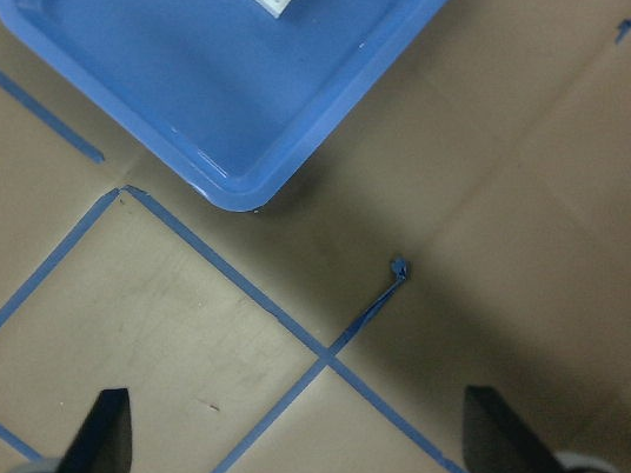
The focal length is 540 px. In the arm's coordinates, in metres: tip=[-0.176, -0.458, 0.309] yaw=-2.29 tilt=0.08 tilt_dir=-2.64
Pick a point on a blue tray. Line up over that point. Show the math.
Blue tray: at (132, 1)
Where the gripper would land: (246, 215)
Offset right in the picture ≈ -0.089 m
Offset up in the picture ≈ 0.179 m
Picture right, in the arm's axes = (cos(yaw), sin(yaw)) = (cos(-2.29), sin(-2.29)) = (-0.659, -0.752)
Picture up, in the arm's axes = (-sin(yaw), cos(yaw)) = (0.752, -0.659)
Move = offset right · picture right + offset up · picture up = -0.089 · (-0.659, -0.752) + 0.179 · (0.752, -0.659) = (0.193, -0.051) m
New position = tip + move = (-0.176, -0.458) + (0.193, -0.051) = (0.017, -0.509) m
Length of the move = √(0.193² + (-0.051)²) = 0.200 m
Already lined up (within 0.02 m)? 0.200 ≥ 0.02, so no
